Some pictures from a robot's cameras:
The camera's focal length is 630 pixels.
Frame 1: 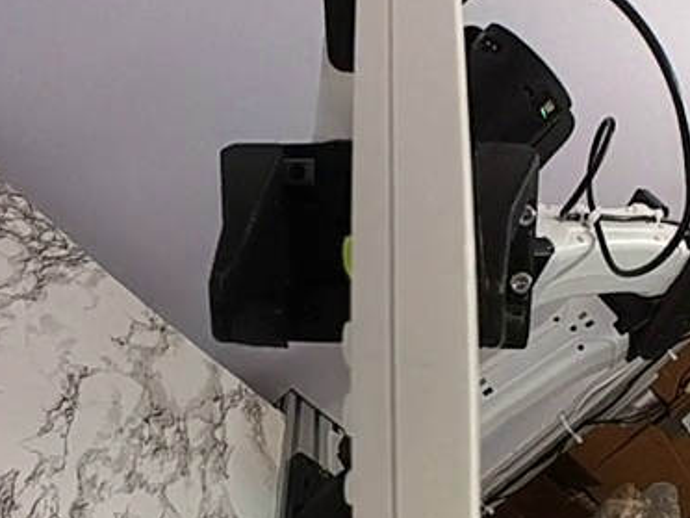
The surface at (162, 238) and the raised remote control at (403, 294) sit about 63.2 cm from each other.
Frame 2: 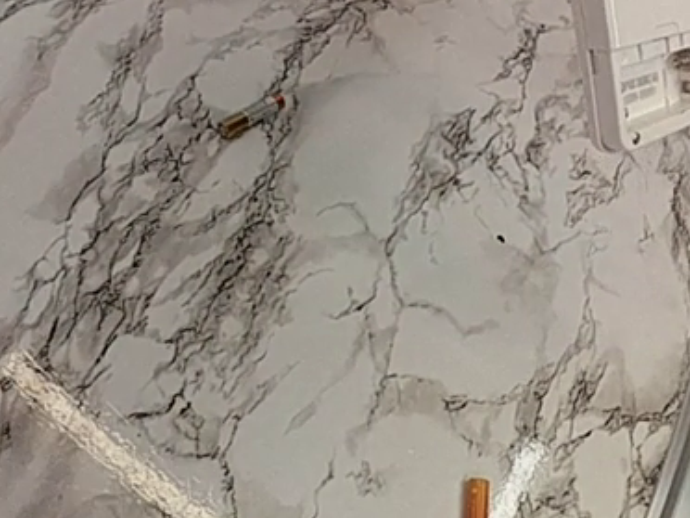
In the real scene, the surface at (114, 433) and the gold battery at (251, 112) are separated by 19.2 cm, point to point.
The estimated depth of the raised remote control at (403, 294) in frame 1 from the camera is 7.1 cm.
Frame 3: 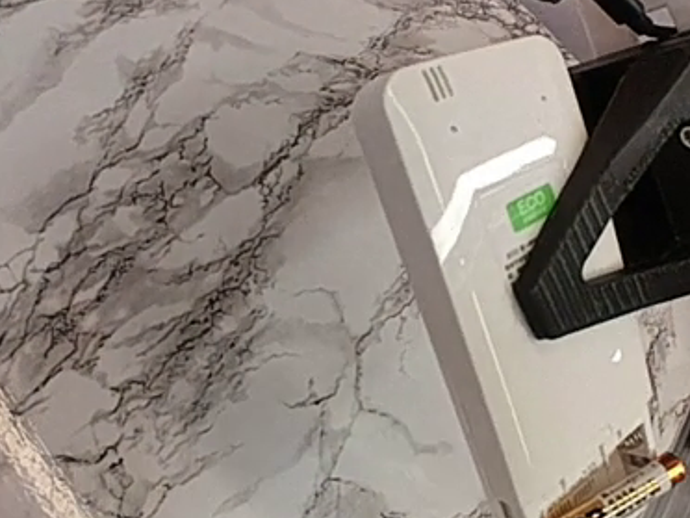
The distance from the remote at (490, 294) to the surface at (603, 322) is 3.8 cm.
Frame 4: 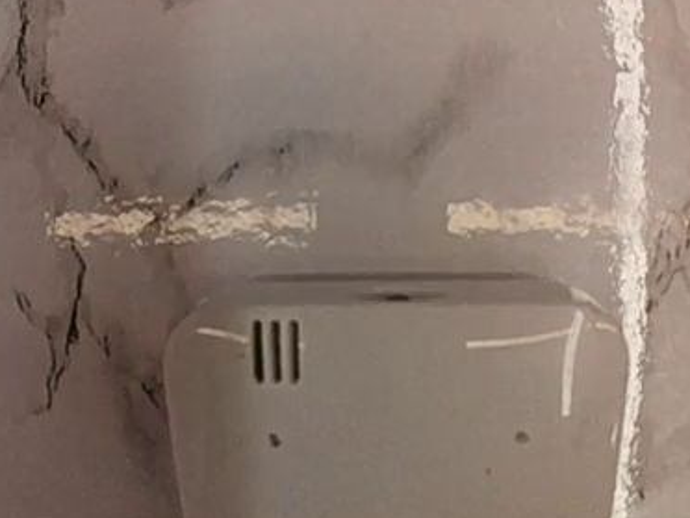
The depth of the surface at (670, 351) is 8.7 cm.
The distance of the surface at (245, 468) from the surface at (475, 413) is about 2.9 cm.
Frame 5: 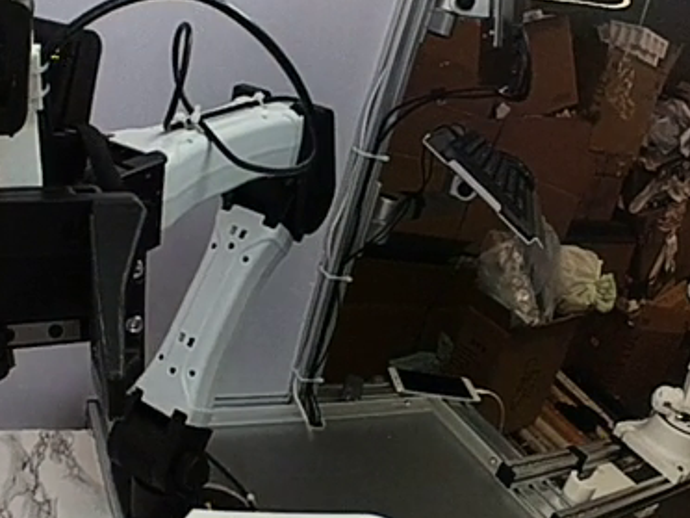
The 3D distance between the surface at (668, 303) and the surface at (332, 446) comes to 272.3 cm.
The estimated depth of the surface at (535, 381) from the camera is 220.8 cm.
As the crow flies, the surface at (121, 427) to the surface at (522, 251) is 169.0 cm.
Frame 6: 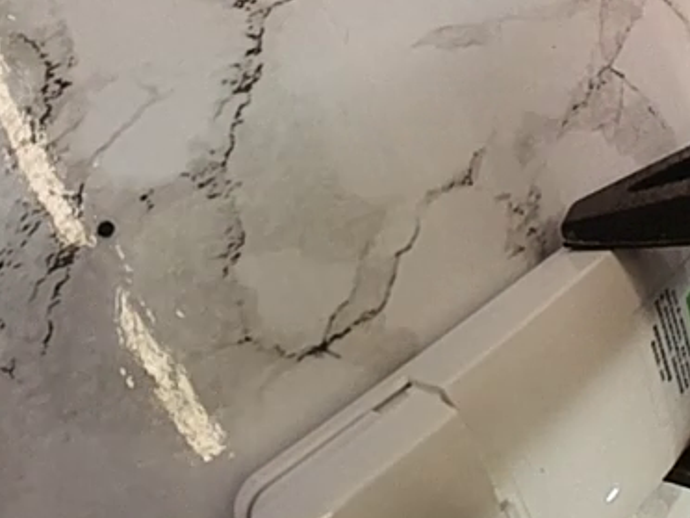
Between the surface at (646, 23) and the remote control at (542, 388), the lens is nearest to the remote control at (542, 388).
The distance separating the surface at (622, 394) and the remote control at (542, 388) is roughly 2.2 cm.
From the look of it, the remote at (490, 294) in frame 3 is 12.9 cm from the camera.
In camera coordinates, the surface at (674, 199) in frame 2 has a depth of 41.9 cm.
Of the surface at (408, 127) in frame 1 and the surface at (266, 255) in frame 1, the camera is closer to the surface at (408, 127) in frame 1.
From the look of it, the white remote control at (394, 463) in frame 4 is 7.1 cm from the camera.
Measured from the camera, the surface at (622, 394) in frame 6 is 10.7 cm away.
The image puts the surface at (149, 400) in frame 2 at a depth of 27.3 cm.
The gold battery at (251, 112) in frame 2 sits 35.4 cm from the camera.
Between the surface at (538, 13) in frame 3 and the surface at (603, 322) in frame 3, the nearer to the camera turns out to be the surface at (603, 322) in frame 3.
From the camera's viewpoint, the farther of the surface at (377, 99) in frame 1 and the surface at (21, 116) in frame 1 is the surface at (21, 116) in frame 1.
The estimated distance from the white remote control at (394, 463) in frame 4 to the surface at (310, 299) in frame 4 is 2.2 cm.
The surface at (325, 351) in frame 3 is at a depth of 31.5 cm.
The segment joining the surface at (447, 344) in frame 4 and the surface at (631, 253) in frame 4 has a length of 3.6 cm.
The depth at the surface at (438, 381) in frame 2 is 30.9 cm.
